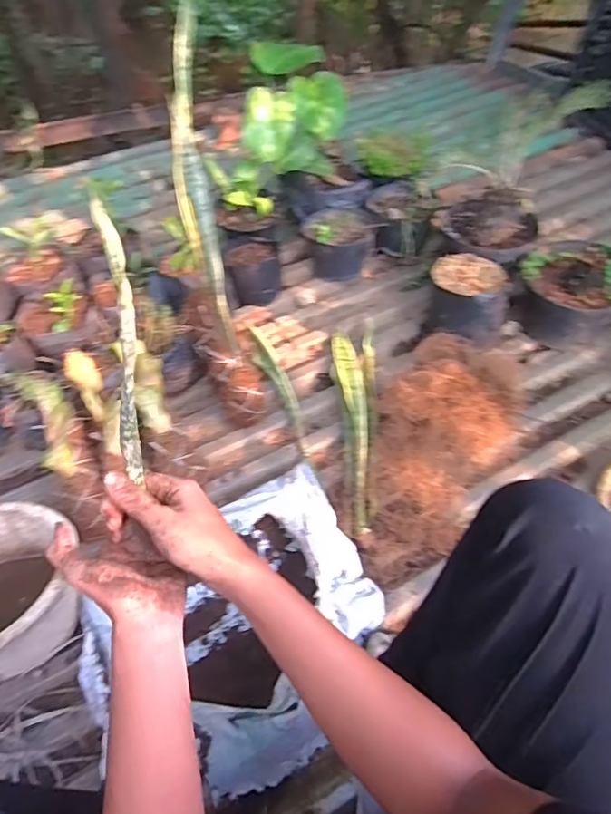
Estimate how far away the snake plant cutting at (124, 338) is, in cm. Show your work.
Opposite edges: (100, 198), (139, 484)
Real span ≈ 22.5 cm
Span in the image = √((139 - 100)² + (484 - 198)²) = 289 px
Focal length ≈ 510 px
Distance from the camera = focal length × real span / span in the image = 510 × 22.5 / 289 = 39.7 cm
